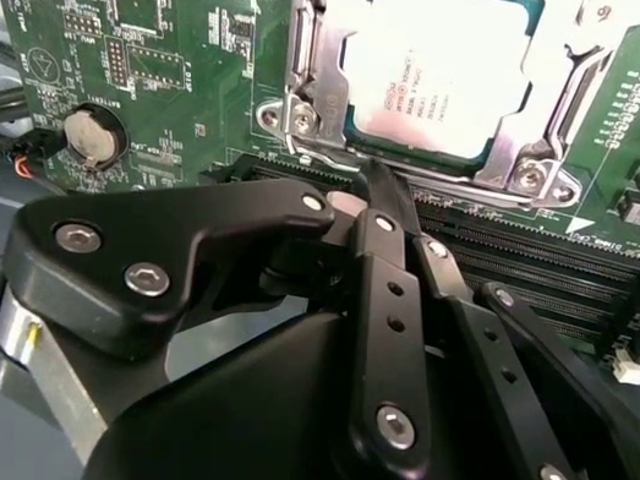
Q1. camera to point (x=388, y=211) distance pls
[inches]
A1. 5.0

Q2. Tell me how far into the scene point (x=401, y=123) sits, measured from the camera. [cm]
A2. 13.6

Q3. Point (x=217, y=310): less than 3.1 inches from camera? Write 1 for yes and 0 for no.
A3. 0

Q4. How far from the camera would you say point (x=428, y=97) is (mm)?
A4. 129

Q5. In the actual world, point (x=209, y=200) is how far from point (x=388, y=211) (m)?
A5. 0.051

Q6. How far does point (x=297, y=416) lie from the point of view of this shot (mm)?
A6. 67

